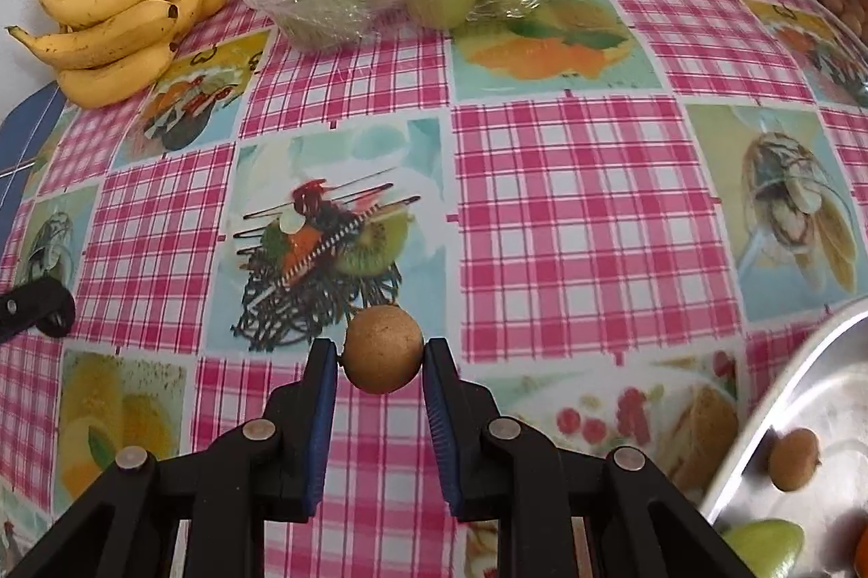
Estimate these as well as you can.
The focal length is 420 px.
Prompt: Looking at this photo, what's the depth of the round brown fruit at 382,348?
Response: 0.113 metres.

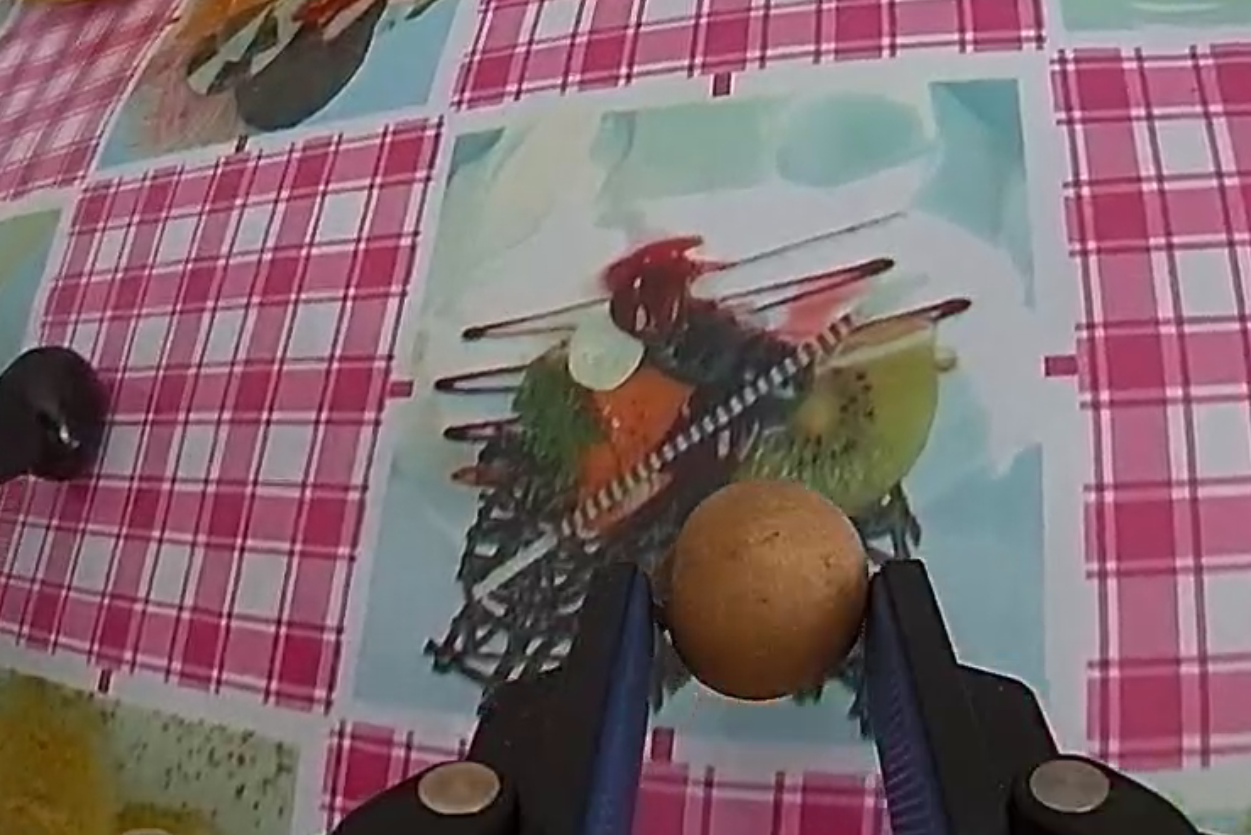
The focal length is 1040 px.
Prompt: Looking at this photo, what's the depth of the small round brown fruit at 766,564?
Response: 0.113 metres.

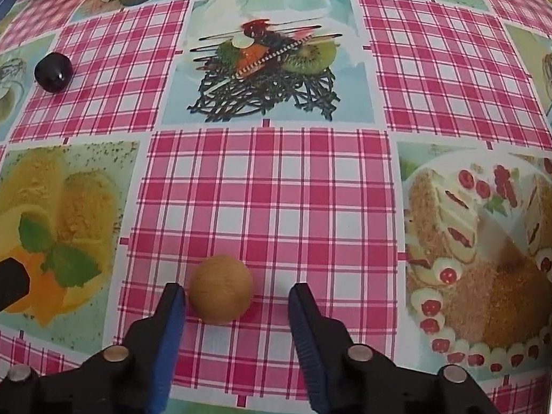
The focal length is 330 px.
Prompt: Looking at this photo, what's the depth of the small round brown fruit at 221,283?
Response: 0.122 metres.

